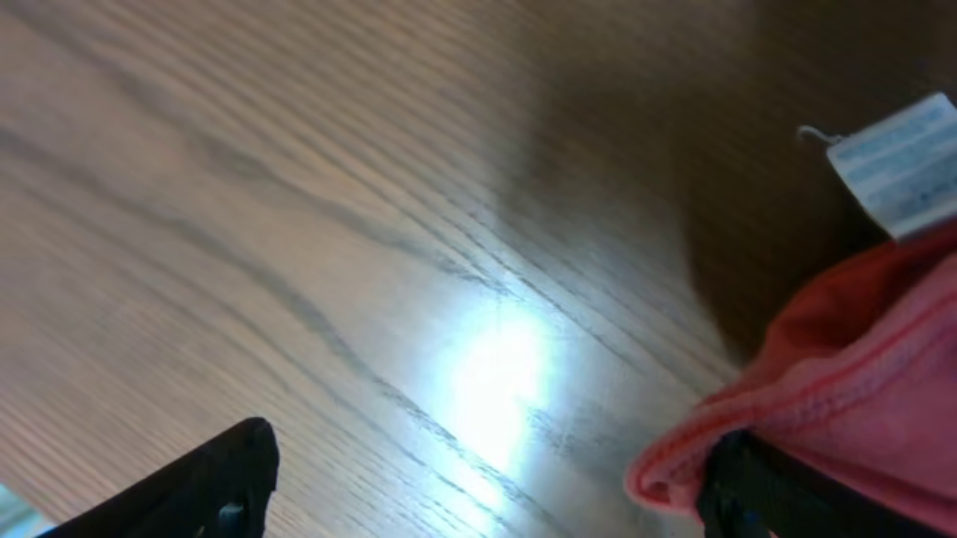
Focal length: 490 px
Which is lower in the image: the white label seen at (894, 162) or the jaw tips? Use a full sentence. In the image, the jaw tips appear lower than the white label seen at (894, 162).
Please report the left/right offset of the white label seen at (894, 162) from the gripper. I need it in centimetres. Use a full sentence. The left-right offset of the white label seen at (894, 162) with respect to the end effector is 12.1 cm to the right.
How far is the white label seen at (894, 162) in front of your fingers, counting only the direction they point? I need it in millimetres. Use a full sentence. Counting only the direction the gripper points, the white label seen at (894, 162) is ahead of the jaw tips by 69 mm.
